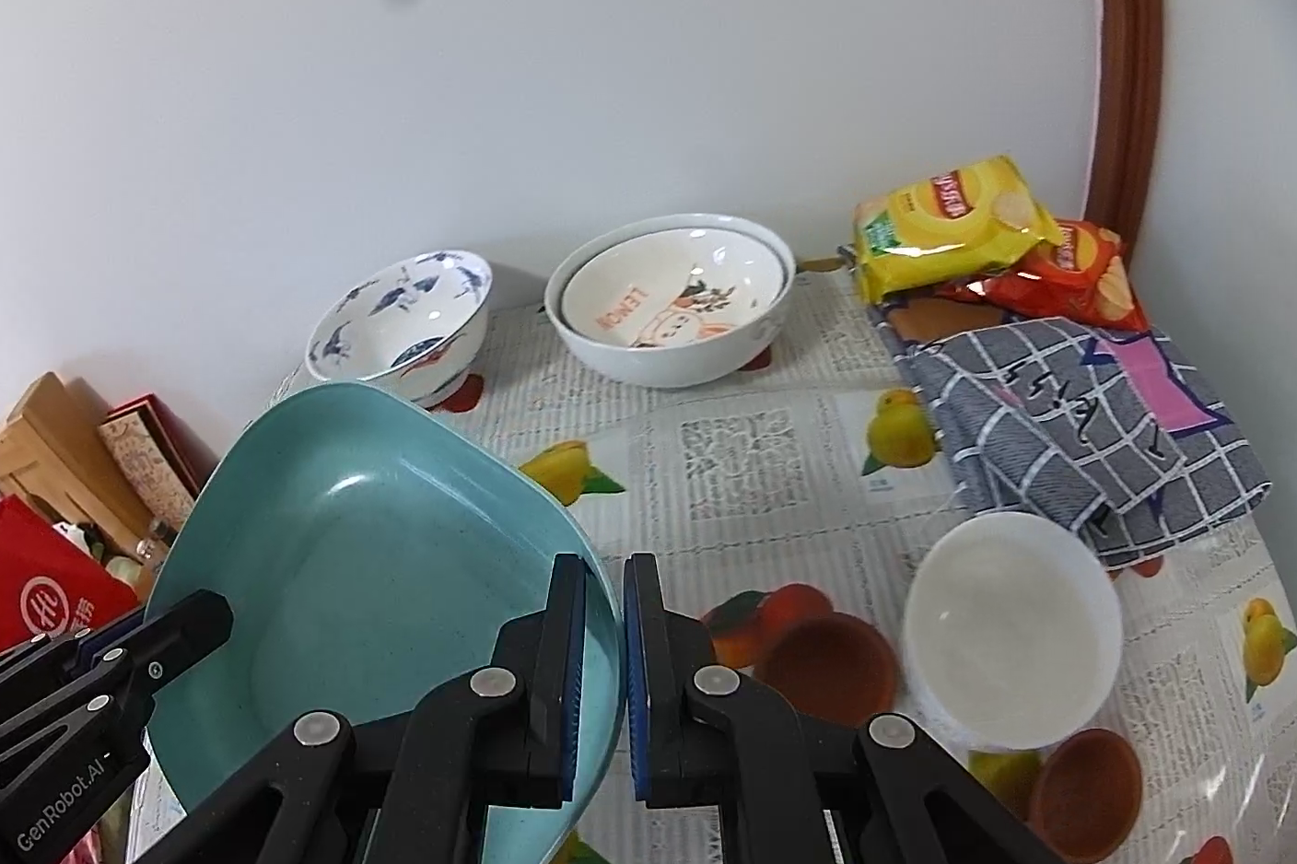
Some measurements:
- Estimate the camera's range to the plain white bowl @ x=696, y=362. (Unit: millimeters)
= 374
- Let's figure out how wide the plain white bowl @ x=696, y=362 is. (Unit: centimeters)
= 18.8
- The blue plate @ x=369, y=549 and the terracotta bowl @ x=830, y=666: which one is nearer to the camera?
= blue plate
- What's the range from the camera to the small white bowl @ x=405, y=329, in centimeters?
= 52.9
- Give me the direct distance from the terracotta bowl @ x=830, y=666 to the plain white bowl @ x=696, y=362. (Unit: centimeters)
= 21.1
